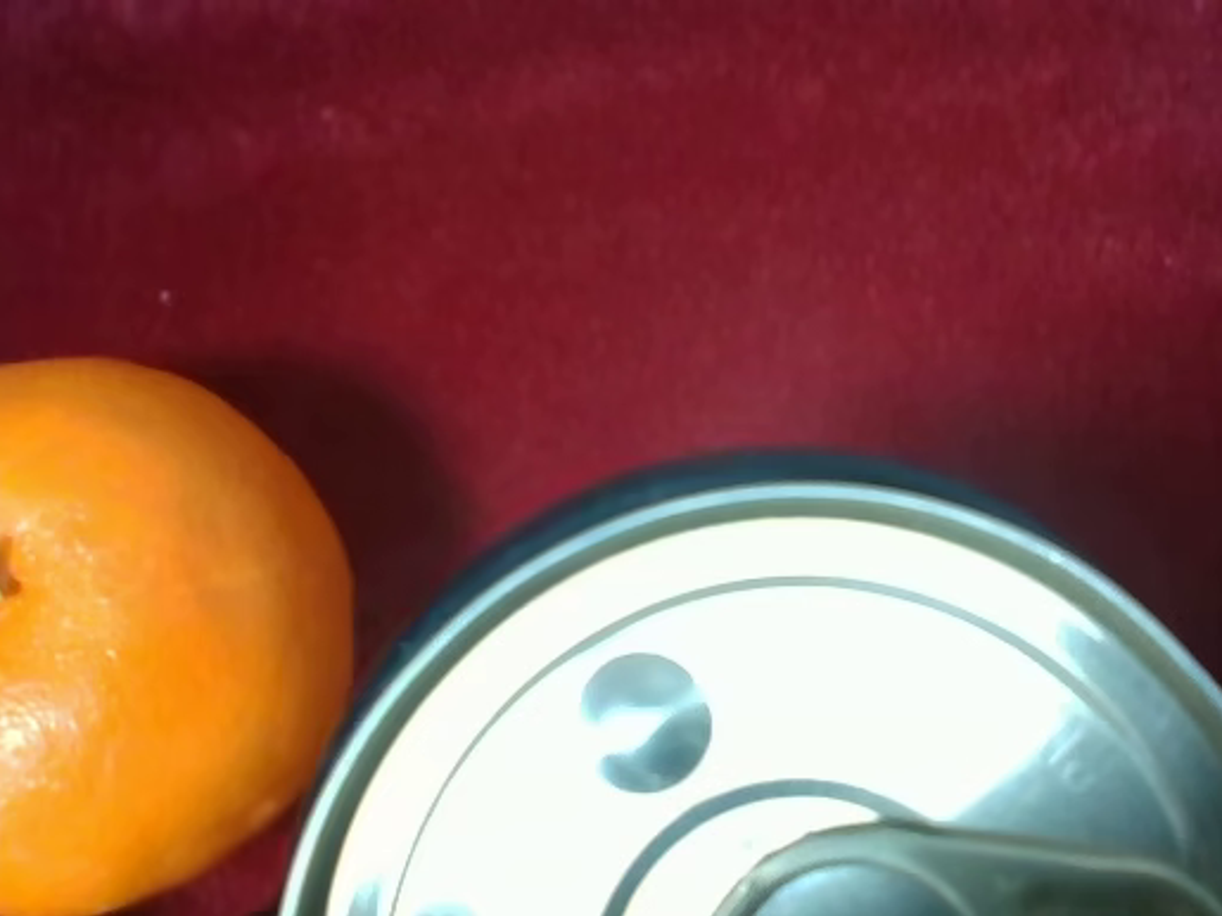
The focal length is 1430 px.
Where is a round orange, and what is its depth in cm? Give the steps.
Location: (117, 641)
Opposite edges: (163, 373), (163, 891)
Apparent size = 891 - 373 = 518 px
Real size ≈ 6.7 cm
Distance = focal length × real size / apparent size = 1430 × 6.7 / 518 = 18.5 cm
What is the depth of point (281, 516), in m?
0.188
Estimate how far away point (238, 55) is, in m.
0.239
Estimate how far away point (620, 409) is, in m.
0.231
